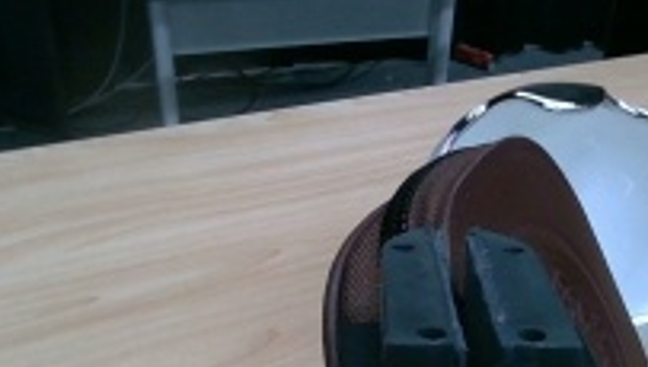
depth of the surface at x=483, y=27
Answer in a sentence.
I'd say 2.231m.

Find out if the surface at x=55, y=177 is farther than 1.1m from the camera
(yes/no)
No.

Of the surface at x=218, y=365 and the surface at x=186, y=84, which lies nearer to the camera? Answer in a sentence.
I'd say the surface at x=218, y=365.

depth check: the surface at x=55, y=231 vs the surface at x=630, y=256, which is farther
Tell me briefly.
Looks like the surface at x=55, y=231.

